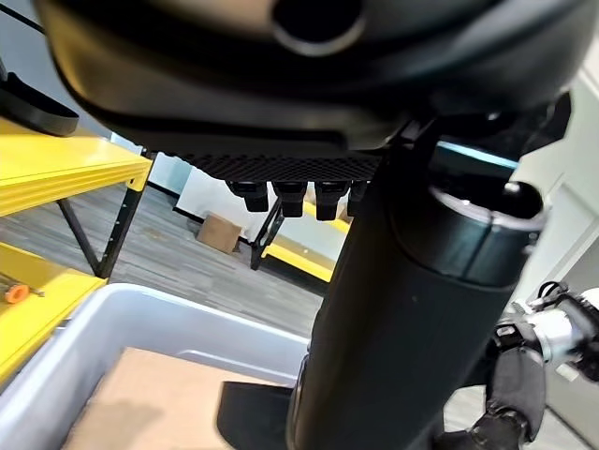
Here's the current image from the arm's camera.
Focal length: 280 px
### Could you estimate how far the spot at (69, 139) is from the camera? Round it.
59 cm

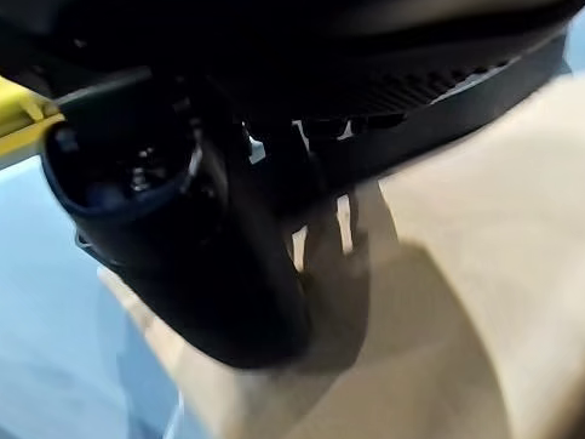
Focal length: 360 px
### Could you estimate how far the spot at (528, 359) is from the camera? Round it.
10 cm

